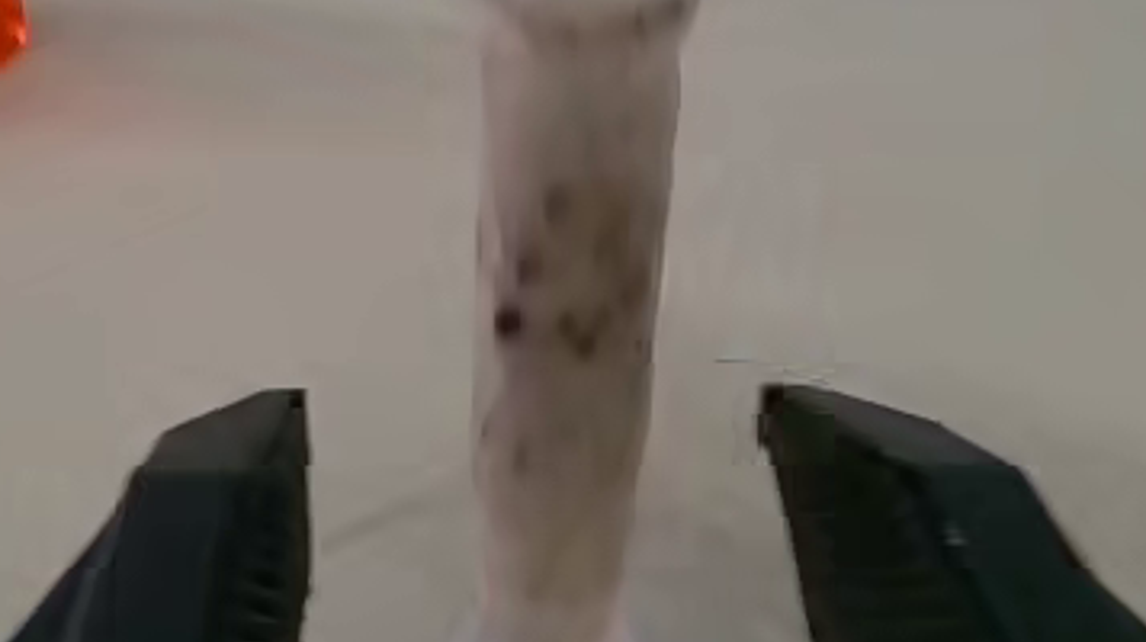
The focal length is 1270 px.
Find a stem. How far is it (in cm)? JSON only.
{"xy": [585, 85], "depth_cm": 7.8}
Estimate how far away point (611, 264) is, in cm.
8.4
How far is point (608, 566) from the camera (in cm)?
11.1
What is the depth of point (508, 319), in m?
0.09
